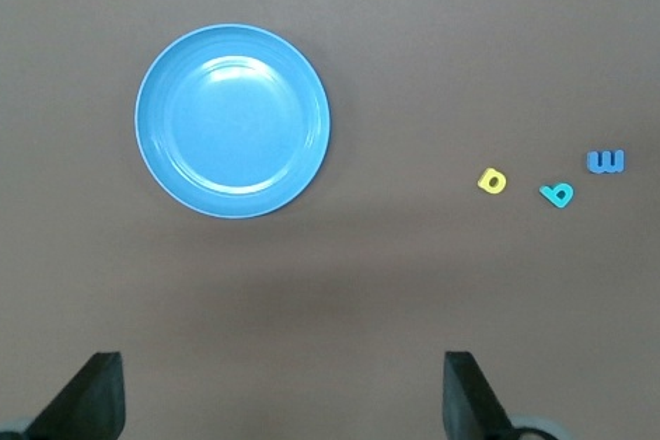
From the wrist cam's point of view, where is the blue plate located at <233, 118> relative to the gripper's aim, horizontally and vertically?

8.1 cm left and 6.9 cm up should do it.

Along the approach direction, how far must the gripper still advance to reach the blue plate located at <233, 118>?

That'd be 41.2 cm.

